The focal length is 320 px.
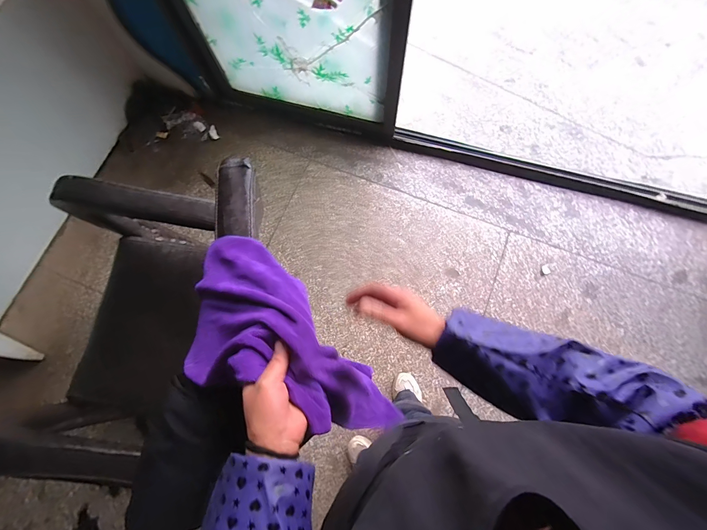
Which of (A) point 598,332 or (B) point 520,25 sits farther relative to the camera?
(B) point 520,25

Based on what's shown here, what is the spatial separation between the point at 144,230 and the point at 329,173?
76.5 cm

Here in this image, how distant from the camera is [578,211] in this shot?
1.34 metres

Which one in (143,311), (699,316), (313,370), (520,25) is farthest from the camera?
(520,25)

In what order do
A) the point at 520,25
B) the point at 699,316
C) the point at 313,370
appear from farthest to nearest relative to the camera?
the point at 520,25 → the point at 699,316 → the point at 313,370

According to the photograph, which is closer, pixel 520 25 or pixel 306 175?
pixel 306 175

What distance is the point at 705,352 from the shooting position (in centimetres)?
120.9

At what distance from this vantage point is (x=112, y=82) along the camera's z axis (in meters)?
1.38

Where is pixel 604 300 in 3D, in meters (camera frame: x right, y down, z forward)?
(0.985, 0.139, 1.251)

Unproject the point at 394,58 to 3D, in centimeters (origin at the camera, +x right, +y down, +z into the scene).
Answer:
(13.9, -70.1, 108.1)

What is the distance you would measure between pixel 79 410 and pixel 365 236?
3.440 feet

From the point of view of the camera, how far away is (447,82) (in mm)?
1552

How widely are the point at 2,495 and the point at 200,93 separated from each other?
1758 mm

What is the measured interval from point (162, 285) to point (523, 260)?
1.29m

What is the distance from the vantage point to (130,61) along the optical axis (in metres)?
1.43

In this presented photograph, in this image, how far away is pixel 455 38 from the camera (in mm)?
1688

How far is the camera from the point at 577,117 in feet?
4.88

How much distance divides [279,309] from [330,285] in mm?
918

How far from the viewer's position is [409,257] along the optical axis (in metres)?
1.33

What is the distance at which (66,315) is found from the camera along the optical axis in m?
1.29

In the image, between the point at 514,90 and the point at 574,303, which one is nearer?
the point at 574,303

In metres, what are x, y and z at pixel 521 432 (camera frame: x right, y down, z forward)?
(0.140, 0.139, 0.264)

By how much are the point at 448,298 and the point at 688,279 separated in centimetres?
94.6
